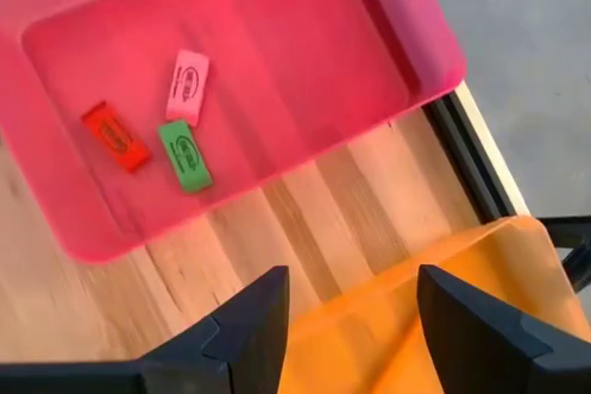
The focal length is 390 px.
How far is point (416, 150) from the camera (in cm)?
30.2
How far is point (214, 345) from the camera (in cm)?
6.2
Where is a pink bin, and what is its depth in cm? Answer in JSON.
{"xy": [327, 64], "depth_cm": 29.3}
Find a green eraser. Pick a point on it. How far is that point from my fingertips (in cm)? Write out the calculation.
Where the fingertips would meet: pixel (359, 281), depth ≈ 10.9 cm
Green eraser: pixel (176, 136), depth ≈ 26.4 cm
Forward = object depth - fingertip depth = 26.4 - 10.9 = 15.5 cm
Right of the fingertips ≈ -11.1 cm
Down from the fingertips ≈ -7.3 cm
Straight-line distance = √(forward² + right² + down²) = √(15.5² + (-11.1)² + (-7.3)²) = 20.4 cm
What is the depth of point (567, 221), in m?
0.334
